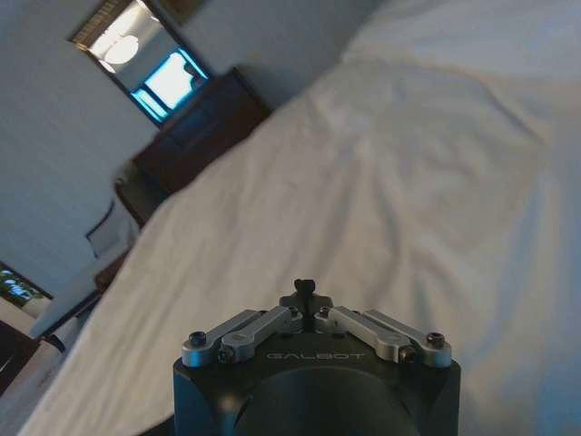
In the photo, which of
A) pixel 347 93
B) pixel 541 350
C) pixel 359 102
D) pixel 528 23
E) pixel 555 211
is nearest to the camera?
pixel 541 350

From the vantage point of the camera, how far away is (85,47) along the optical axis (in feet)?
9.70

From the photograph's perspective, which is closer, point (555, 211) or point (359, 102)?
point (555, 211)

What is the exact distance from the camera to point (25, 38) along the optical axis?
2.94m

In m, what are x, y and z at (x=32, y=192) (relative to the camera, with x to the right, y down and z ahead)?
(-2.532, -0.292, 3.507)

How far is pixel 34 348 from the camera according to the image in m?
4.33

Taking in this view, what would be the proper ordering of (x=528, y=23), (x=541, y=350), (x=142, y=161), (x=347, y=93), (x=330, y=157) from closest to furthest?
(x=541, y=350), (x=528, y=23), (x=330, y=157), (x=347, y=93), (x=142, y=161)

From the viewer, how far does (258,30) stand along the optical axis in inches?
120.18

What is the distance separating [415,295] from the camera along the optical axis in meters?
0.33

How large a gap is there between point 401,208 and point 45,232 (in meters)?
4.21

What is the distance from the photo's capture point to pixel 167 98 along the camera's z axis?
3.20m

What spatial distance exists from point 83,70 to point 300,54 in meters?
1.90

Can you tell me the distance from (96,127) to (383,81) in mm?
3251

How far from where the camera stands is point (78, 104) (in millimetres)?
3188

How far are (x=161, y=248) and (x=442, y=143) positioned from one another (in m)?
0.91

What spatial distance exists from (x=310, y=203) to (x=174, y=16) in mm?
3060

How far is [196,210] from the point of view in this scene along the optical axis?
1064 millimetres

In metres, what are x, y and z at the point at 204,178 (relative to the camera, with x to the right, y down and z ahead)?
(-0.317, -0.166, 1.376)

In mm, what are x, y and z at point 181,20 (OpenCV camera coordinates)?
(-889, -1694, 2970)

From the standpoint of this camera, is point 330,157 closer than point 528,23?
No

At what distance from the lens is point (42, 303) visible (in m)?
4.57

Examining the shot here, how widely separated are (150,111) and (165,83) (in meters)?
0.29

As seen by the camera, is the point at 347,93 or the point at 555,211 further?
the point at 347,93
